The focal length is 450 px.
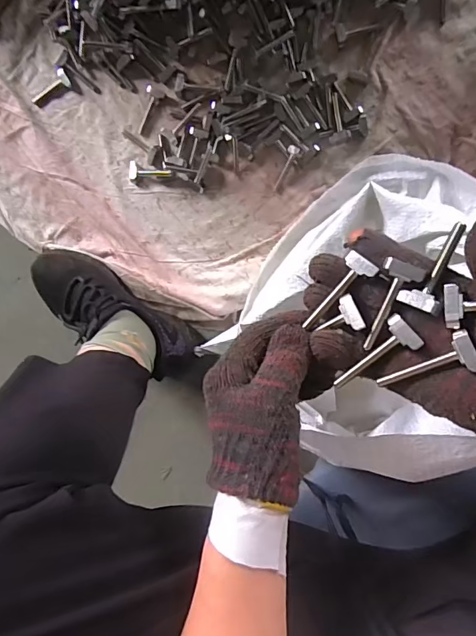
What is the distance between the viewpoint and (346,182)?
1.286 feet

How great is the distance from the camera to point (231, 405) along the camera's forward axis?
0.275 metres

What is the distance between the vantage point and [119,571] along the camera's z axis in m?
0.275

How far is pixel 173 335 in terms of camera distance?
0.562 metres

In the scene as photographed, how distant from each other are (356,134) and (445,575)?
47.9cm

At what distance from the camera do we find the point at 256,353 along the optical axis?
0.297 meters

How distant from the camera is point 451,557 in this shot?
1.143 ft

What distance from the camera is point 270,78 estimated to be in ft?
1.871

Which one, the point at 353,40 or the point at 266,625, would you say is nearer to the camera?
the point at 266,625

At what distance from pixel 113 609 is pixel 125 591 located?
0.43 inches

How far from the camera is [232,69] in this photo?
56.6cm

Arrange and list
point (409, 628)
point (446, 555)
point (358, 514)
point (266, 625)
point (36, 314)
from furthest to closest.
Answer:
1. point (36, 314)
2. point (358, 514)
3. point (446, 555)
4. point (409, 628)
5. point (266, 625)

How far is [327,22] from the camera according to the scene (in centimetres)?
54.9

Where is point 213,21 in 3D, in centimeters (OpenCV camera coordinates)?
(-3.2, -37.7, 56.4)

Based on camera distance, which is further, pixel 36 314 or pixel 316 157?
pixel 36 314

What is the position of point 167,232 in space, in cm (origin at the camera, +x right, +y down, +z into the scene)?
(-9.5, -11.5, 60.2)

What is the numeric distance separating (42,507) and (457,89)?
618mm

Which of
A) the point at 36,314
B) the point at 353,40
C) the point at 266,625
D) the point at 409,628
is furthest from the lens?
the point at 36,314

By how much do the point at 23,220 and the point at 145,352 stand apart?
0.943 ft

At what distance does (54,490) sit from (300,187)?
0.446 meters

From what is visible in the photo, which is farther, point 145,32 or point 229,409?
point 145,32

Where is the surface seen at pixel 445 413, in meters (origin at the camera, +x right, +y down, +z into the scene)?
(0.127, 0.058, 0.273)

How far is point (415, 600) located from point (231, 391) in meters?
0.202
